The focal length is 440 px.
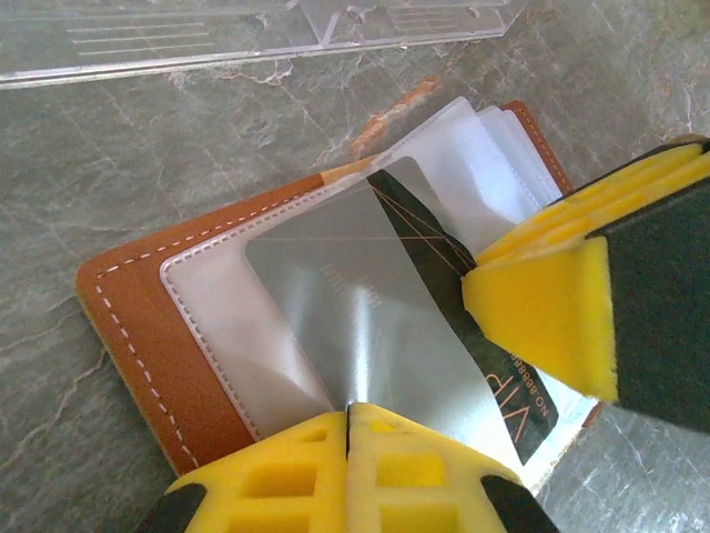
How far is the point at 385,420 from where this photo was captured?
84 mm

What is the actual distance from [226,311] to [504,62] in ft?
0.51

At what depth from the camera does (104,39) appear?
9.9 cm

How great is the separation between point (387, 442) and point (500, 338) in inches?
1.81

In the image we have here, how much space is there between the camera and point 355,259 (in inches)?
4.15

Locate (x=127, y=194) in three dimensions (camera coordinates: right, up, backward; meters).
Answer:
(-0.047, 0.015, -0.092)

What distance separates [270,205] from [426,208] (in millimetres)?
45

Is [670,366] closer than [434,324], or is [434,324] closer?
[670,366]

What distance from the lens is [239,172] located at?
106 mm

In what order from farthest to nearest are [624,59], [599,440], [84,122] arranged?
[624,59], [599,440], [84,122]

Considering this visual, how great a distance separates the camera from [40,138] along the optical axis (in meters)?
0.09

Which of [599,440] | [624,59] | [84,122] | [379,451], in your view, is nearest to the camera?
[379,451]

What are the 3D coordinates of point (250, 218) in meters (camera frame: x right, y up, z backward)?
(-0.022, 0.011, -0.098)

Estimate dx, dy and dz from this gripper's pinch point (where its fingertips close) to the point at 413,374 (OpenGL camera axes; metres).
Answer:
(0.014, 0.009, -0.011)

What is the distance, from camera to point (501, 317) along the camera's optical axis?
10.4 cm

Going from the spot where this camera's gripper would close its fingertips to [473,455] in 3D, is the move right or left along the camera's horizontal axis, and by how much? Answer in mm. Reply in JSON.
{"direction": "right", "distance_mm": 19}

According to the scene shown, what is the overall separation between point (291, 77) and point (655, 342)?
0.11 m

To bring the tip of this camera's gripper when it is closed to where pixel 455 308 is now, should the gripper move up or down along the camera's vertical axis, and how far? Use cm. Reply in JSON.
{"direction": "up", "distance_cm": 2.4}

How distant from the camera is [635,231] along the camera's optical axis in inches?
3.05

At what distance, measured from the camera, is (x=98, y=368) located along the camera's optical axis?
0.266 feet

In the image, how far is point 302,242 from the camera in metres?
0.10

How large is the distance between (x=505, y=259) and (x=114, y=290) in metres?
0.08

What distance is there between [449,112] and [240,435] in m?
0.12

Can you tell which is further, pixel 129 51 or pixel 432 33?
pixel 432 33

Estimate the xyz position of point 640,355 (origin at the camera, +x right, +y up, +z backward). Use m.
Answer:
(0.055, -0.017, -0.082)

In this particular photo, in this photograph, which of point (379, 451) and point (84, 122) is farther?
point (84, 122)

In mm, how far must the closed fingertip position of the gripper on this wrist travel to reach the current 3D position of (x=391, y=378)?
15
